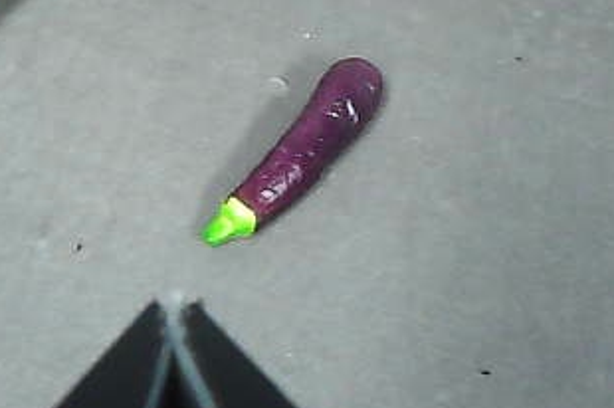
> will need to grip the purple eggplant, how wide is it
35 mm
